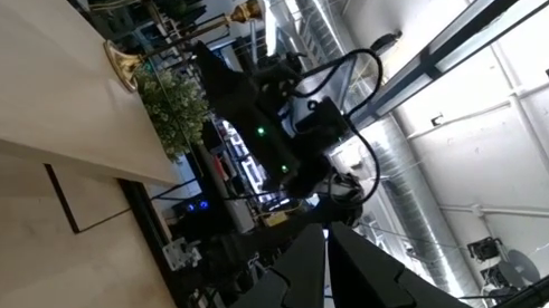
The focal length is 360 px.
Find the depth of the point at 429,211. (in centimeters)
383.5
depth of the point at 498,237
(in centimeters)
320.5
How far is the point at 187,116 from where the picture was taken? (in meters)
0.624
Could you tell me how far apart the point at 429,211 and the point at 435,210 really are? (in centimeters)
7.0
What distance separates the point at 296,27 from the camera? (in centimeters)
465.4
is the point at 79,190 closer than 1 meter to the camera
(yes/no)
yes
